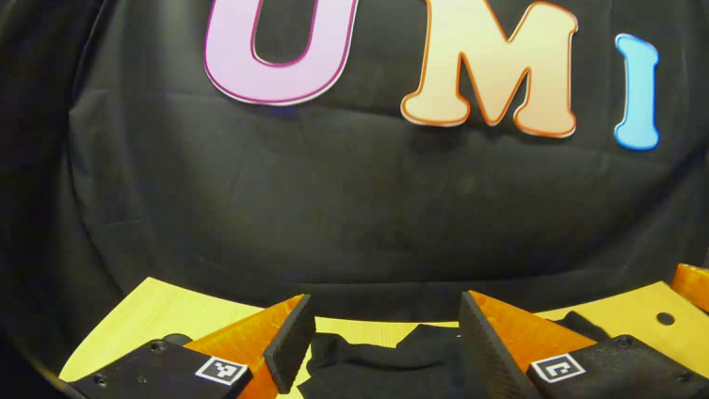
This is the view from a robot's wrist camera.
1. At what distance from the camera does the black cloth wall at (390, 212) appear, in inches?
About 19.8 in
2. Locate the pale wooden table and estimate the distance from the camera (inches).
(189, 311), 14.6 in
